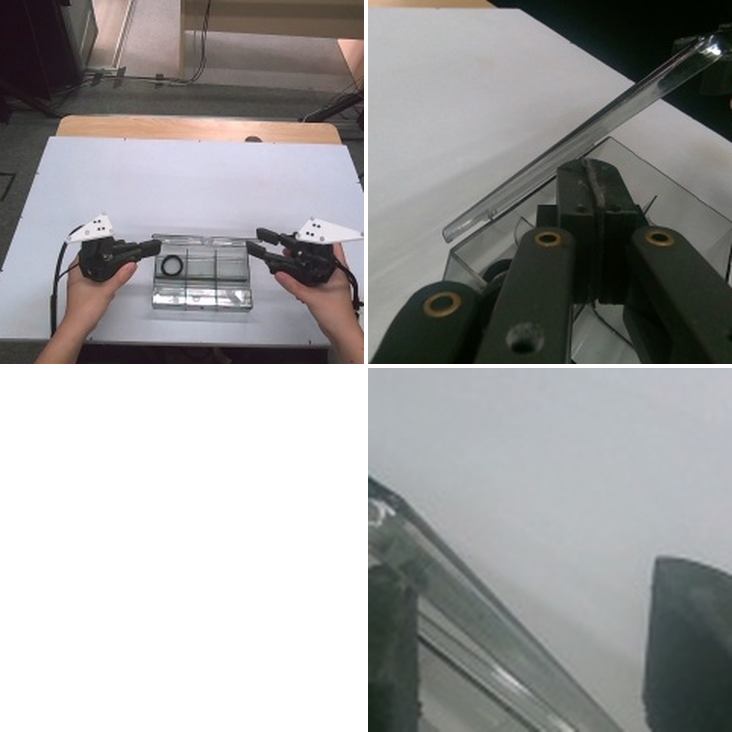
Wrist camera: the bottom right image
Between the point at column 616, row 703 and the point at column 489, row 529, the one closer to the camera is the point at column 616, row 703.
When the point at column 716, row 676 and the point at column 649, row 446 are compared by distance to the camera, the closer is the point at column 716, row 676.
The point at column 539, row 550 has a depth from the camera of 30.6 centimetres.
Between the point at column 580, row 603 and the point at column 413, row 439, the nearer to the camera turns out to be the point at column 580, row 603.
